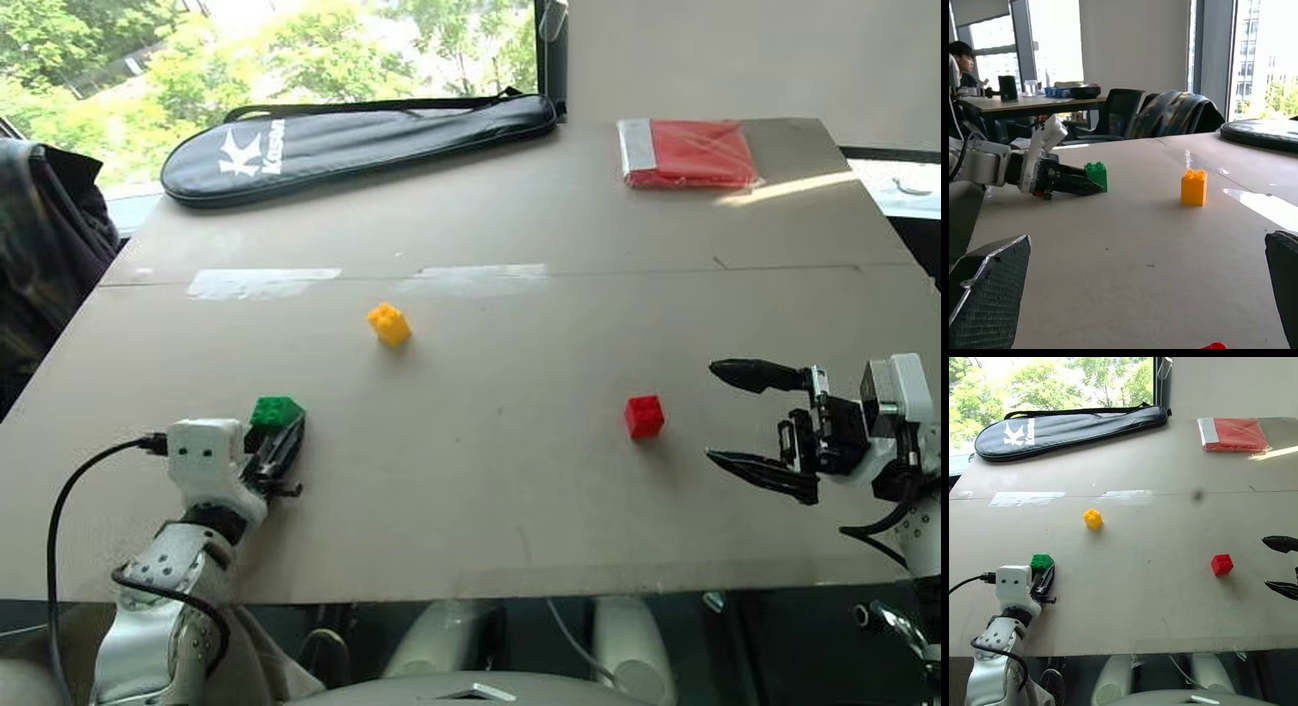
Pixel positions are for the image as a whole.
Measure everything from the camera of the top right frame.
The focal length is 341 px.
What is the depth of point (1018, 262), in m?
0.092
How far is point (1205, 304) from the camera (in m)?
0.264
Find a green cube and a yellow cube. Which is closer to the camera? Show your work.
Green cube: pixel (1097, 176), depth ≈ 50.4 cm
Yellow cube: pixel (1193, 186), depth ≈ 43.6 cm
Compare the depths: 43.6 < 50.4
Closer: yellow cube
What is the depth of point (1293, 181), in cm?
50.3
